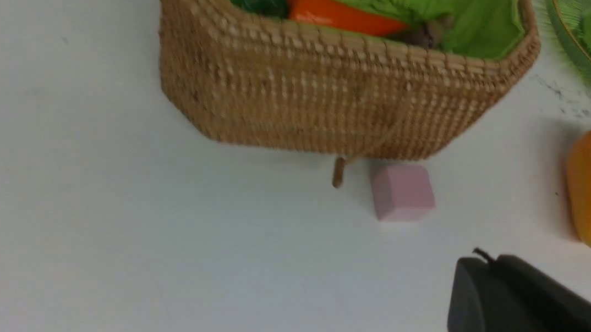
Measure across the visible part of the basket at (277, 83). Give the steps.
Real span ≈ 26.3 cm
Edges: (159, 62), (532, 62)
Apparent span = 532 - 159 = 373 px
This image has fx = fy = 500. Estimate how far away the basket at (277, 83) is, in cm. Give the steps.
Distance = focal length · real span / apparent span = 500 · 26.3 / 373 = 35.3 cm
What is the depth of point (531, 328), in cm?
8.4
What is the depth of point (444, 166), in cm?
44.3
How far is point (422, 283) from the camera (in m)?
0.389
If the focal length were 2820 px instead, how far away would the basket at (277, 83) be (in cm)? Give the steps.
Distance = focal length · real span / apparent span = 2820 · 26.3 / 373 = 198.8 cm
